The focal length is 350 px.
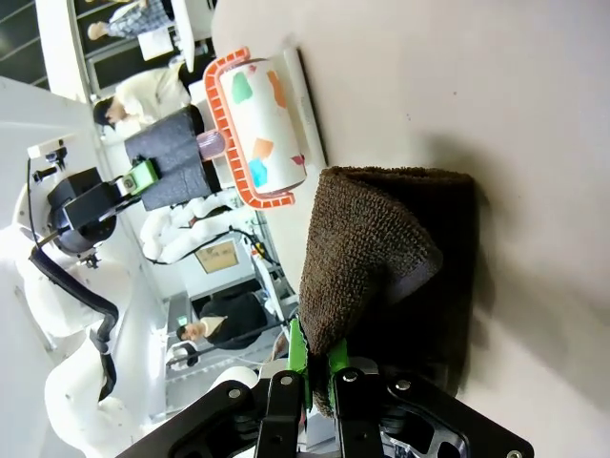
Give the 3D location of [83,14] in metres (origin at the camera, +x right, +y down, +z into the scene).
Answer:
(-4.097, -4.093, 4.520)

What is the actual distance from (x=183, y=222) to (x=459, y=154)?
7.121ft

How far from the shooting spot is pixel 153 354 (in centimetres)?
420.5

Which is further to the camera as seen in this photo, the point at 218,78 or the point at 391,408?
the point at 218,78

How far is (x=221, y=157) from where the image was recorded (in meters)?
0.310

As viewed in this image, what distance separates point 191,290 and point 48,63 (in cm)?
482.2

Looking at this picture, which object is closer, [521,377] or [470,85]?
[470,85]

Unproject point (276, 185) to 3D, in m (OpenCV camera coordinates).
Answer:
(-0.022, -0.040, 0.276)

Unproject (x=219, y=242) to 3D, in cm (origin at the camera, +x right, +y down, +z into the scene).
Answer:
(-73.3, 5.8, 294.2)

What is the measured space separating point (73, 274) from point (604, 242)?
1.705 feet

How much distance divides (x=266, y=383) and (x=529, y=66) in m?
0.132

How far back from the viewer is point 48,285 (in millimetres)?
355

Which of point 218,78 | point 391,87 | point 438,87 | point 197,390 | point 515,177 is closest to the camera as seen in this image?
point 515,177

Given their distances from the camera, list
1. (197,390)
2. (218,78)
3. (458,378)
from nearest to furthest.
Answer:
1. (458,378)
2. (218,78)
3. (197,390)

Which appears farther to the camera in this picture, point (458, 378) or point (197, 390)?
point (197, 390)

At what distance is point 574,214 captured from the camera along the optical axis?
89mm

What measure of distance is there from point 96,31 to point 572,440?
4.402 m

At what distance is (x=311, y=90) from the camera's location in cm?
26.7

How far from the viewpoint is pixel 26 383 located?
162.4cm

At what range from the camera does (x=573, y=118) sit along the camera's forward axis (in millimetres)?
78

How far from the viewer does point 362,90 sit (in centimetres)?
19.3

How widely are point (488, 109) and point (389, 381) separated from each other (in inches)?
4.00

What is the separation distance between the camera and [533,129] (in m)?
0.095
